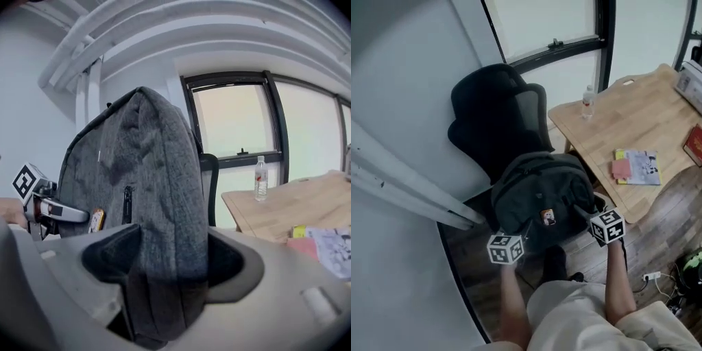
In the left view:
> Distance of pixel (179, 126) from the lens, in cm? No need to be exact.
~10 centimetres
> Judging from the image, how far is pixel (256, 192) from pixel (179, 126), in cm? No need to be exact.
~60 centimetres
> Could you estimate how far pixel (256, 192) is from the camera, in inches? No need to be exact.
~19 inches
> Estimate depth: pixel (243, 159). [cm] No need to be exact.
~88 centimetres
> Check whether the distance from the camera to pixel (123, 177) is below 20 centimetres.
yes
